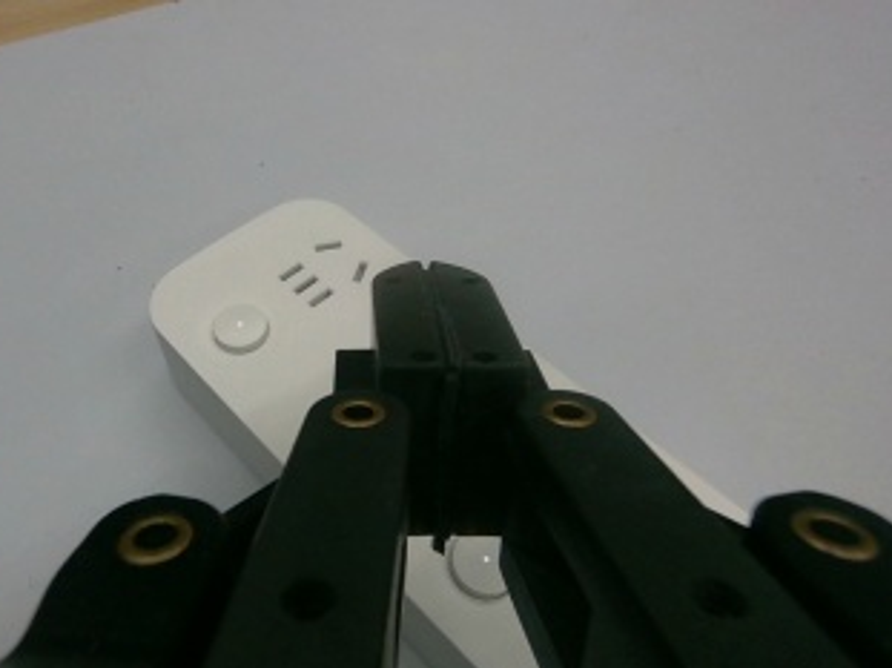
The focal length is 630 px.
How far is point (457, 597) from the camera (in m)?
0.124
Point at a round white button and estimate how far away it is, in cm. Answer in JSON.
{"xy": [239, 325], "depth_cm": 16.1}
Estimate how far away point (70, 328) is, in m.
0.201
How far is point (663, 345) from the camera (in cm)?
20.2
